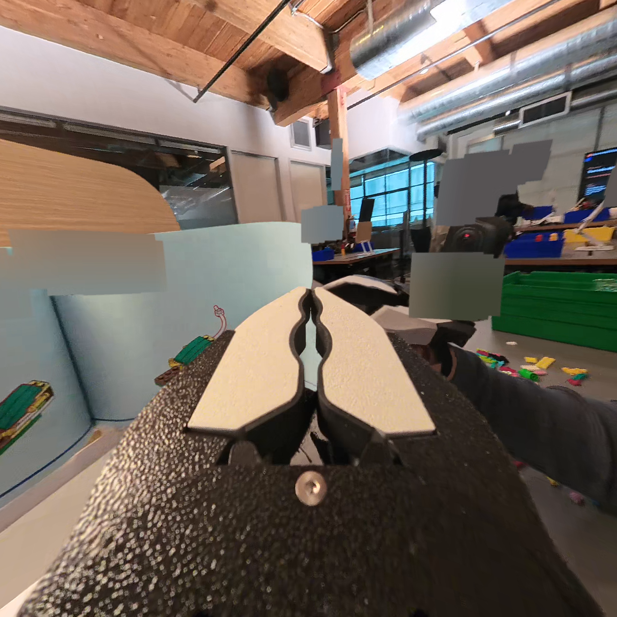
the pale blue instruction booklet at pixel [213, 267] range from camera ... 16.8 cm
the wooden board at pixel [67, 193] minus the spot at [32, 387] depth ... 7.1 cm
the spot at [404, 14] / the wooden board at pixel [67, 193] distance ... 328.6 cm
